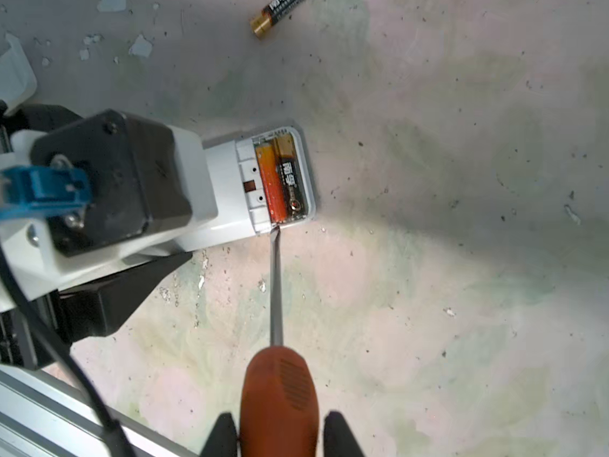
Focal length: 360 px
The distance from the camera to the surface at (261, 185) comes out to 21.0 cm.
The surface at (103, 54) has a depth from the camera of 22.9 cm.
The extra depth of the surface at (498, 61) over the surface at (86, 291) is 4.5 cm.
